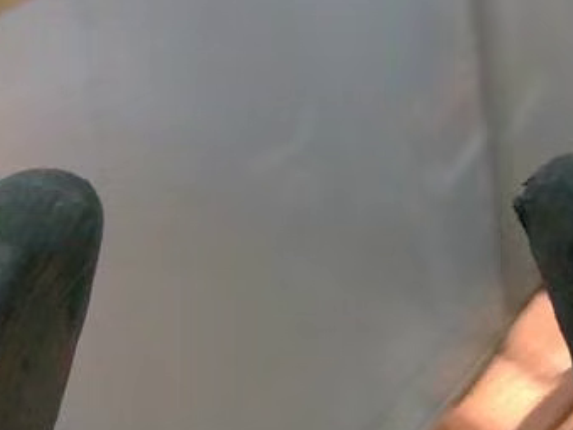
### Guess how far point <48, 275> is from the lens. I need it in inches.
3.0 in

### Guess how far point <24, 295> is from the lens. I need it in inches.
2.7 in

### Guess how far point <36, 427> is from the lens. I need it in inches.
3.1 in

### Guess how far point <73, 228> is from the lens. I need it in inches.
3.3 in

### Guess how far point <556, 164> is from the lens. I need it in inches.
3.7 in

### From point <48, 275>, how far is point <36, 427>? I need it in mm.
18 mm

